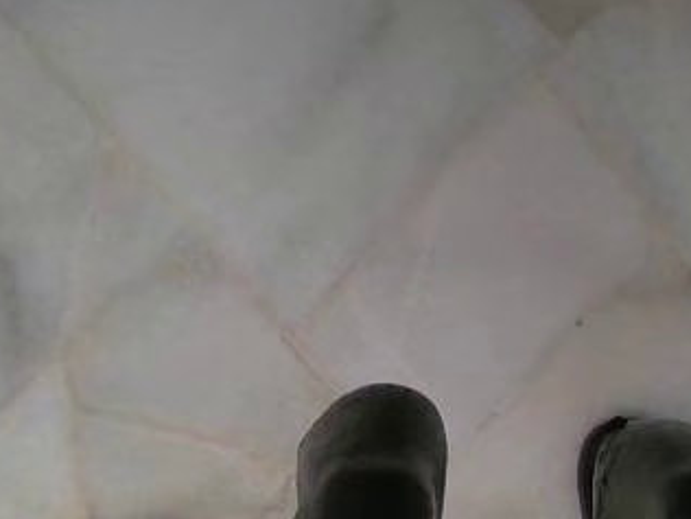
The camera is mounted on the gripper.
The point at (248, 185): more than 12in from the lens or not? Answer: yes
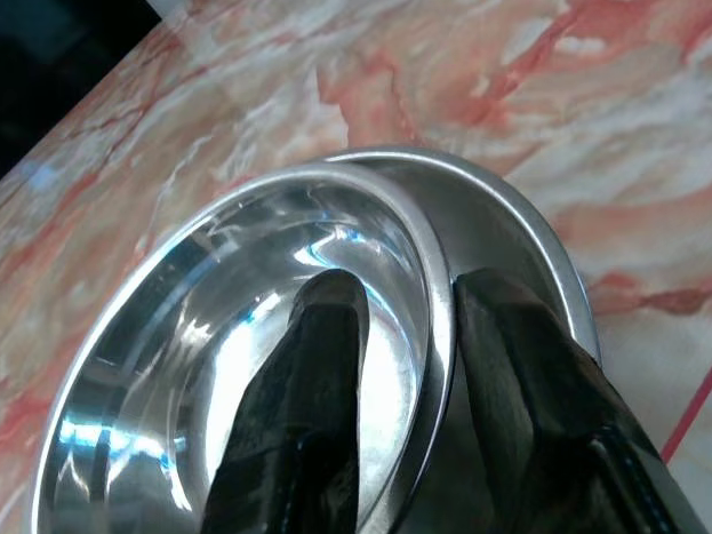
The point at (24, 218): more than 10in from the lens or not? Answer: yes
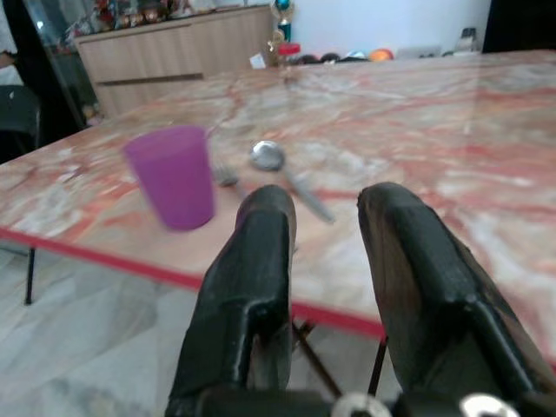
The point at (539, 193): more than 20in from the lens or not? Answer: no
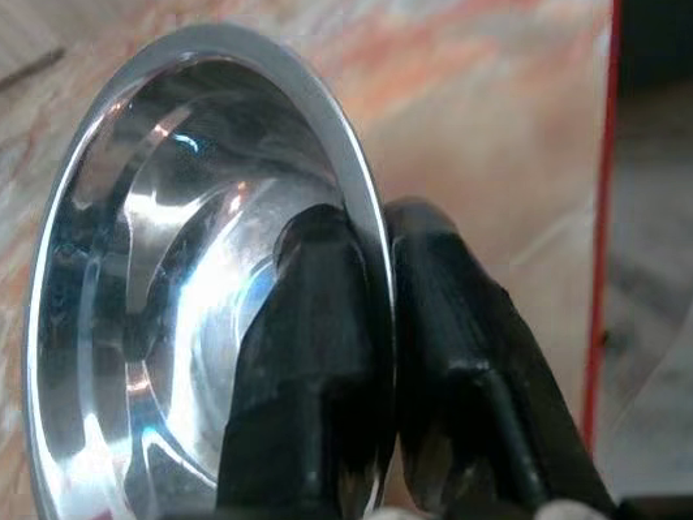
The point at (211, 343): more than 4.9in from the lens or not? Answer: yes
